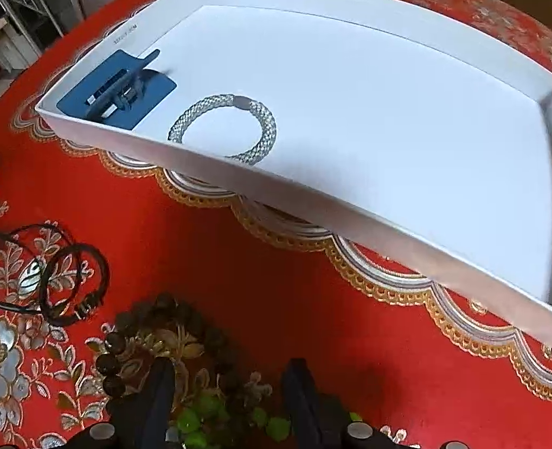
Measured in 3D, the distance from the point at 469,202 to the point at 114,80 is twenty-three centimetres.
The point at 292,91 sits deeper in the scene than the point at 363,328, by seven centimetres.
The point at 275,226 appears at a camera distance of fifteen centimetres.
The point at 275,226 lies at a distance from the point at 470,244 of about ten centimetres.
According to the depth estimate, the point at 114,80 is twenty centimetres from the camera.
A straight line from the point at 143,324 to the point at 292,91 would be sixteen centimetres long.
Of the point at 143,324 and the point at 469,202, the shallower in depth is the point at 143,324.
